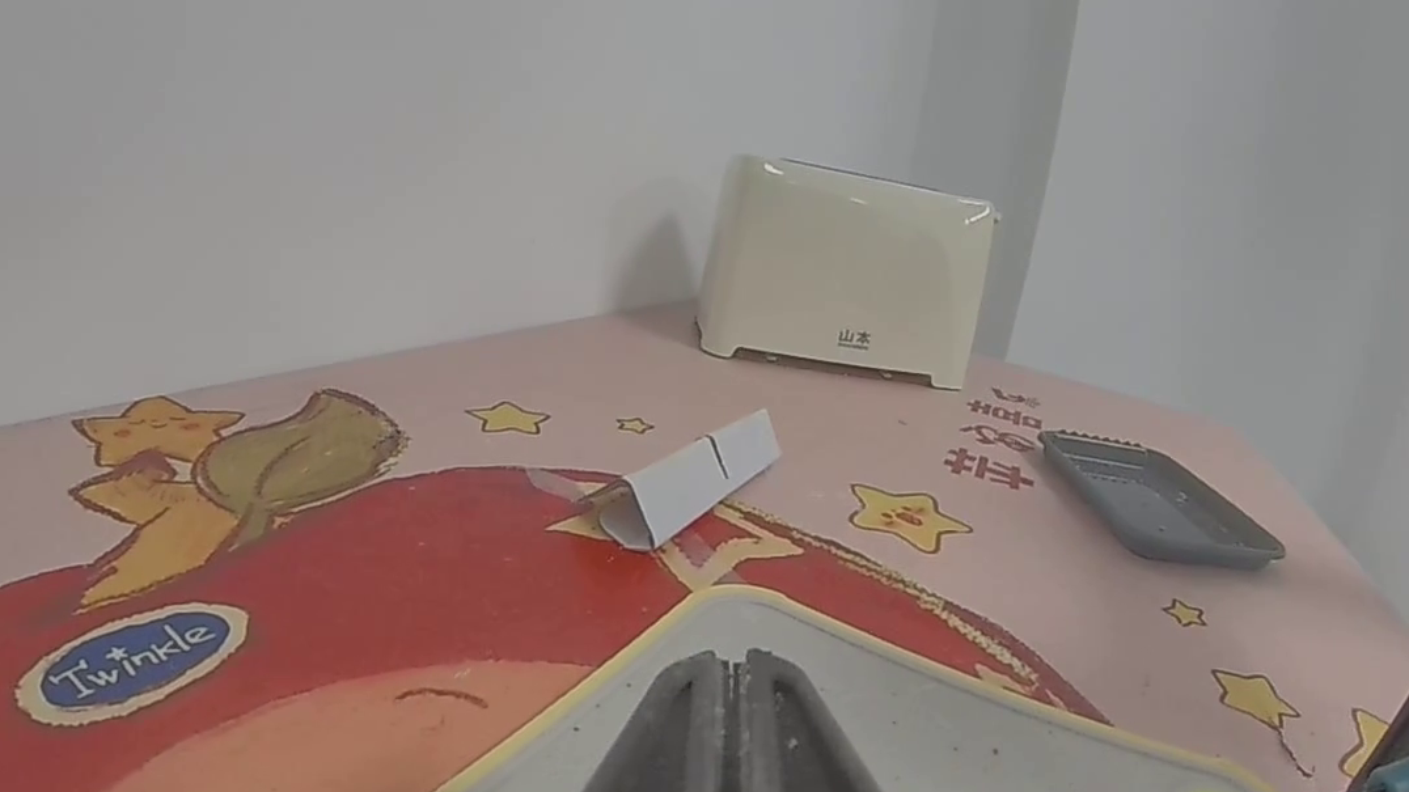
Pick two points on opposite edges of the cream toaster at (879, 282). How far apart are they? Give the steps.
Real size ≈ 23.2 cm
Endpoints: (710, 249), (981, 303)
Apparent size = √((981 − 710)² + (303 − 249)²) = 276 px
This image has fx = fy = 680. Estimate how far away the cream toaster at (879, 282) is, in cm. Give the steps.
Depth = focal length × real size / apparent size = 680 × 23.2 / 276 = 57.2 cm
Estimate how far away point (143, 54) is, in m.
0.229
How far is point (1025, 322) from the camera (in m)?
1.290
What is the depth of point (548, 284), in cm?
52.5
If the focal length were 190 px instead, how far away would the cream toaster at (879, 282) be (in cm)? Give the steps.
Depth = focal length × real size / apparent size = 190 × 23.2 / 276 = 16.0 cm
